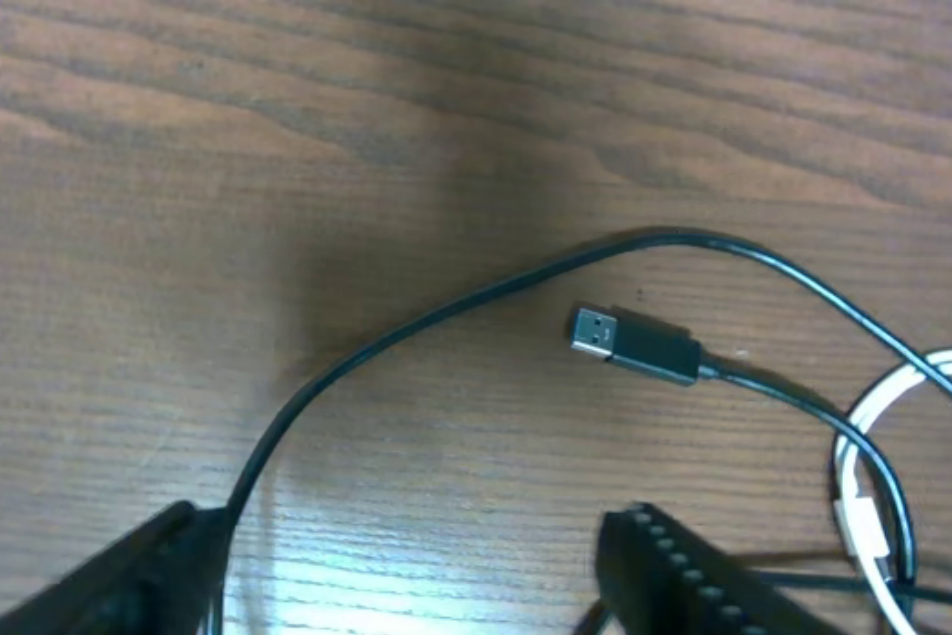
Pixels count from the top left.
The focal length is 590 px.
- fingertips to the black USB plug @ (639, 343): 0.12 metres.
